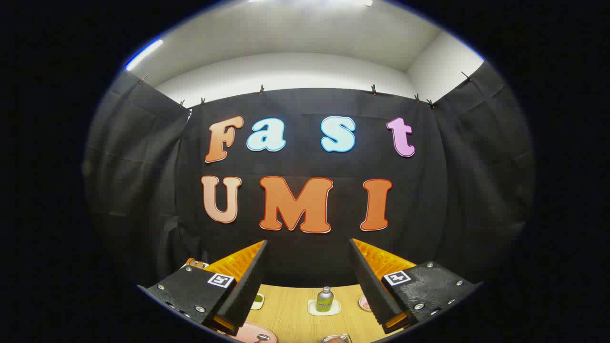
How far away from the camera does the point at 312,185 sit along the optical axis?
0.735 metres

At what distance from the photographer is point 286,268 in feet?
2.289

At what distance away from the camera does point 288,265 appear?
0.699 metres

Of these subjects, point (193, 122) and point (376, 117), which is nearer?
point (376, 117)

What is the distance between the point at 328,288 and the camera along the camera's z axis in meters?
0.405

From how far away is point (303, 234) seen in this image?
71.6 centimetres

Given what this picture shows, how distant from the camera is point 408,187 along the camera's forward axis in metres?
0.712

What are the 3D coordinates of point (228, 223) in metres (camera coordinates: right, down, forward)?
(-0.447, 0.292, 0.758)

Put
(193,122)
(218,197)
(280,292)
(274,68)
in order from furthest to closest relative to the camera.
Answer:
(274,68)
(193,122)
(218,197)
(280,292)

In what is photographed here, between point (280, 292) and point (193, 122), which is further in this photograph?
point (193, 122)

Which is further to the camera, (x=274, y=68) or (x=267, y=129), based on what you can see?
(x=274, y=68)

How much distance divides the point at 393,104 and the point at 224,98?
1176 millimetres

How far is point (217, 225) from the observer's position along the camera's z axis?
76.7cm

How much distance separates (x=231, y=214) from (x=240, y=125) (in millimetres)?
595

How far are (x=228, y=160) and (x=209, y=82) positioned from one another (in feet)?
3.741

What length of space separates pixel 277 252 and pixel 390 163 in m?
0.792

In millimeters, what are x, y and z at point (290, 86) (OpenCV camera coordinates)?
(-126, -750, 935)

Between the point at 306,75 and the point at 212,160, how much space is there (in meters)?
0.988

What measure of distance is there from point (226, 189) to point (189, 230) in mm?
492

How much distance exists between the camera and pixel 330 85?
92.7 cm

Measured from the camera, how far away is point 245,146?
804mm

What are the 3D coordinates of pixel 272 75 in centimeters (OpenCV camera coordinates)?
(-28.9, -94.3, 98.0)

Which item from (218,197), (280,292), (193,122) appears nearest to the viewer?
(280,292)
